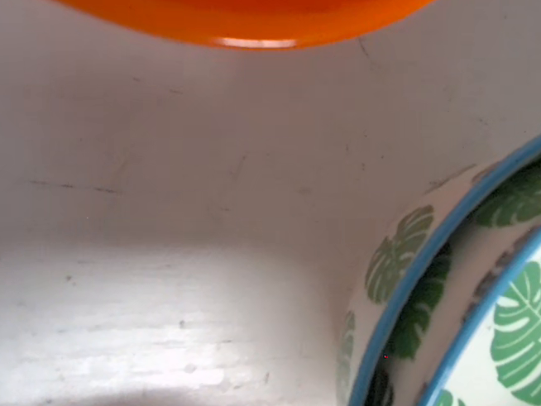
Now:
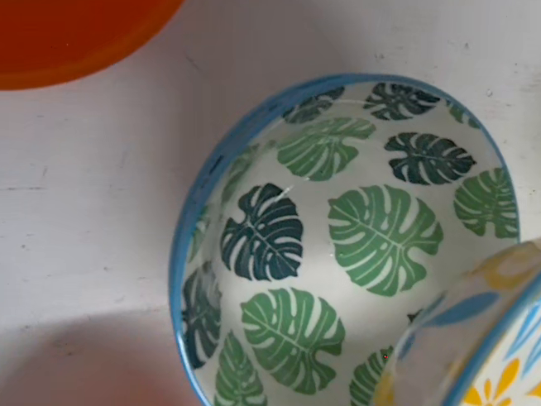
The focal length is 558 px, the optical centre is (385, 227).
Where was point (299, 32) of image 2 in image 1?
[494, 30]
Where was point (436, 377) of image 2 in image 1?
moved
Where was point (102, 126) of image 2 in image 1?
[221, 112]
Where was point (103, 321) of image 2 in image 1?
[162, 398]
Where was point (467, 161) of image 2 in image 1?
out of view
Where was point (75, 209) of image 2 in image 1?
[157, 231]
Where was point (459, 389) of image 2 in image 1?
moved
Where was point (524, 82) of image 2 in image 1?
out of view
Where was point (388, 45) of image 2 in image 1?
out of view
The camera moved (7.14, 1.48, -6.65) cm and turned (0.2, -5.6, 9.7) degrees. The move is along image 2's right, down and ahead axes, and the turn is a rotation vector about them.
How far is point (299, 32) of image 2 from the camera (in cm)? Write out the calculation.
Same point in image 1: (494, 30)
Lens distortion: small, but non-square pixels can throw off triangulation
Depth by eye ≈ 22.3 cm
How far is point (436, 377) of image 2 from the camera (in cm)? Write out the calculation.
Same point in image 1: it moved, so can't triangulate
Depth by eye ≈ 8.4 cm
